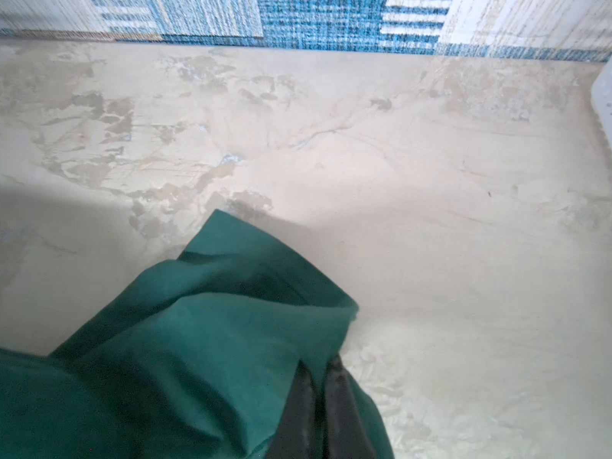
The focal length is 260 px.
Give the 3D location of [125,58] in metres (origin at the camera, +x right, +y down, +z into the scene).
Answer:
(-0.211, -0.188, 0.310)

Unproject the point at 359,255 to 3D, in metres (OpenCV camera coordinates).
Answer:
(0.045, 0.020, 0.214)

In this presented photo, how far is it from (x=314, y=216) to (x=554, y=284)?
0.653 feet

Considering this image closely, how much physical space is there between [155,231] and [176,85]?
162mm

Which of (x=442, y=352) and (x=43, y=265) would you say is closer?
(x=442, y=352)

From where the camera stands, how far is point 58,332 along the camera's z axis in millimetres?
211

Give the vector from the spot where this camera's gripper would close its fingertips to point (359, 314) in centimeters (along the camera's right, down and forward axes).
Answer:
(3.9, 1.2, 10.4)

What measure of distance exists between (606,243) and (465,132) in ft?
0.47

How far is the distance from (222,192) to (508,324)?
25.6 cm

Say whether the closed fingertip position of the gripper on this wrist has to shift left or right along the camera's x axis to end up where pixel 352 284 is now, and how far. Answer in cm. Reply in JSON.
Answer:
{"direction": "right", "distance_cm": 3.5}

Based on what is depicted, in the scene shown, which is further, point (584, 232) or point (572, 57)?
point (572, 57)

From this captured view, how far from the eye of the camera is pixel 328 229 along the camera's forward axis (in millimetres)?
223

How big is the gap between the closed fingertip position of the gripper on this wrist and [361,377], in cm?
11.0

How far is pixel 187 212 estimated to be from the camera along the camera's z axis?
0.781ft

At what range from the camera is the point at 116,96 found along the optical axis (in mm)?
291

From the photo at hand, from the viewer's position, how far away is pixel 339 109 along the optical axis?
0.872 ft

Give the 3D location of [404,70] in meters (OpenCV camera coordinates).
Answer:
(0.109, -0.164, 0.277)

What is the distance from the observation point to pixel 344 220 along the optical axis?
22.5 centimetres

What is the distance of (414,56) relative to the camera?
0.28m

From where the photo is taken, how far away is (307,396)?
7.3cm

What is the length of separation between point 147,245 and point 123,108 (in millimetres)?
157

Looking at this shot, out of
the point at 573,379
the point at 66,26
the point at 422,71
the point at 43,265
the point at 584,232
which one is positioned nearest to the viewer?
the point at 573,379

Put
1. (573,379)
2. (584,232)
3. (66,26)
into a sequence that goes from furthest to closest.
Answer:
1. (66,26)
2. (584,232)
3. (573,379)

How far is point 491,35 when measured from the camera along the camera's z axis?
11.17 inches

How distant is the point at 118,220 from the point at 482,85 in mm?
382

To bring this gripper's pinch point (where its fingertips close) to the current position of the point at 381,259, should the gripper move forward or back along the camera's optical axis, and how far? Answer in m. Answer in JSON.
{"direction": "forward", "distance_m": 0.117}

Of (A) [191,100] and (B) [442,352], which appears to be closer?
(B) [442,352]
